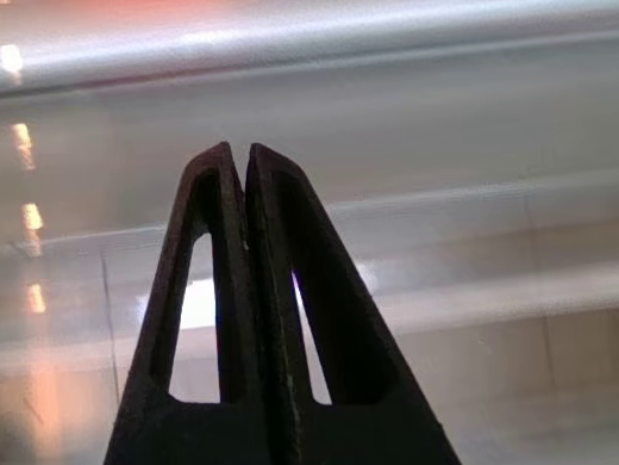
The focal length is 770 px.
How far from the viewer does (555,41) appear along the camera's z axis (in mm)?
314

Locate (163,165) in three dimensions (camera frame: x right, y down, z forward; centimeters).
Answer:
(-5.5, -2.6, 28.6)

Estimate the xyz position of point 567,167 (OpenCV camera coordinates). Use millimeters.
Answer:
(97, -26, 317)

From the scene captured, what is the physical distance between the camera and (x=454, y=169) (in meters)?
0.308

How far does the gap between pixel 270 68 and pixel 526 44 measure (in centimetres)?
10.1

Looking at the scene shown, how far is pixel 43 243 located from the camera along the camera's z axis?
0.273 m

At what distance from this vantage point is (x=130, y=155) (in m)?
0.283

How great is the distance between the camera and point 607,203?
1.055ft

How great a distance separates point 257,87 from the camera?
0.962 feet

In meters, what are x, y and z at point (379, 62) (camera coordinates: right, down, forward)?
(0.025, -0.065, 0.301)

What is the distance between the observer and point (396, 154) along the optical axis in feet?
0.992

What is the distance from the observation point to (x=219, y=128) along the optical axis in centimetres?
29.0

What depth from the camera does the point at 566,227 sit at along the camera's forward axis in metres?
0.316
